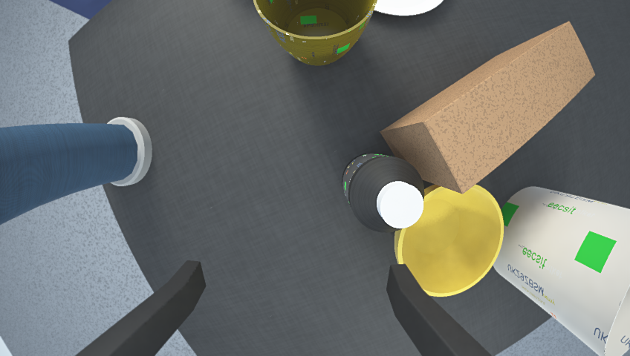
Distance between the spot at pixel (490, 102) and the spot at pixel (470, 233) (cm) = 19.0 centimeters
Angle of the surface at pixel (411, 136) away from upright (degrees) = 0°
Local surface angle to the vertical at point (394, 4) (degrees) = 87°
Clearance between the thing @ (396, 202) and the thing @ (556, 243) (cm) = 15.3 centimeters
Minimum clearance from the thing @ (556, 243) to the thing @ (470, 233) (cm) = 3.0 centimeters
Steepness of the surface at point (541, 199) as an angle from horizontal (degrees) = 90°
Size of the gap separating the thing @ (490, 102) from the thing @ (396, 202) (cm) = 0.9 centimeters
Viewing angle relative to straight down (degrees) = 7°
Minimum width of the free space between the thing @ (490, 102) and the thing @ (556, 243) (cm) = 11.2 centimeters
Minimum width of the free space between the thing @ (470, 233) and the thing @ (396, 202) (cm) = 0.5 centimeters
